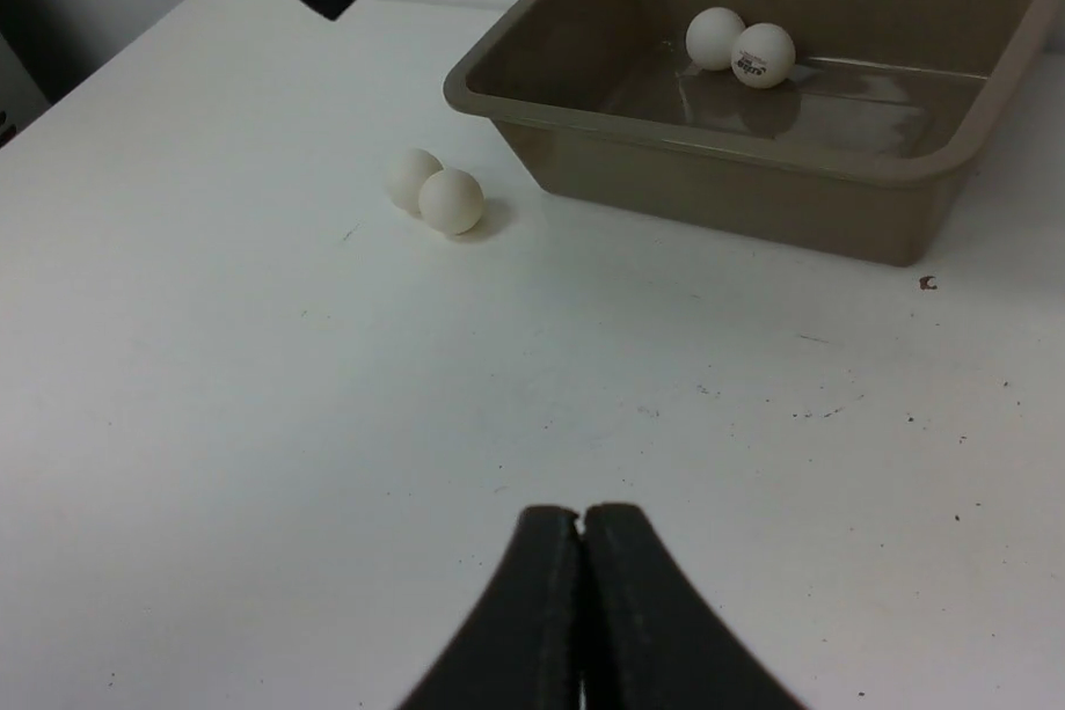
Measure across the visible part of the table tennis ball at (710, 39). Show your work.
Physical span ≈ 4.0 cm
Edge pixels: (700, 66), (724, 8)
Apparent span = √((724 − 700)² + (66 − 8)²) = 63 px
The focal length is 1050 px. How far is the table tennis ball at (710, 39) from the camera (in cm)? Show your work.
Distance = focal length × physical span ÷ apparent span = 1050 × 4.0 ÷ 63 = 66.7 cm
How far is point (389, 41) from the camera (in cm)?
86.3
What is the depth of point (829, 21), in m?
0.675
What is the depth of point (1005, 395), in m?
0.479
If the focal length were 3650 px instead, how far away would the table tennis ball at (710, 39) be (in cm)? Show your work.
Distance = focal length × physical span ÷ apparent span = 3650 × 4.0 ÷ 63 = 231.7 cm
